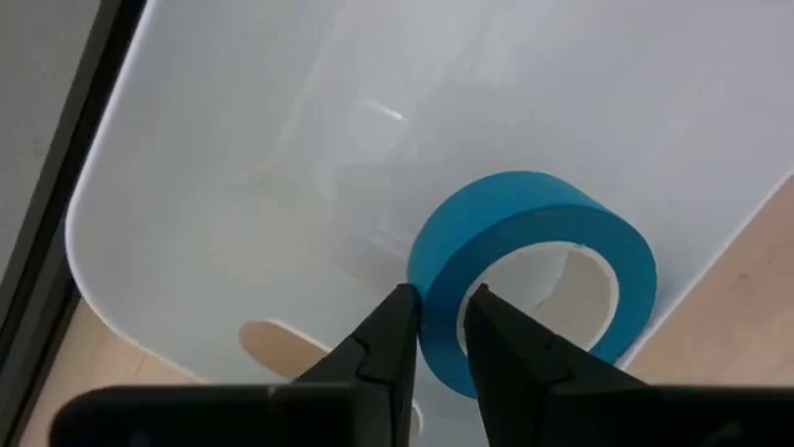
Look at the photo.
### what correction lines the end effector up with the blue tape roll? horizontal and vertical
In cm, please. Round it. Count left and down as positive.
[-2, -3]

### What's the z-distance of the blue tape roll from the camera? In cm, please. Round it.
10

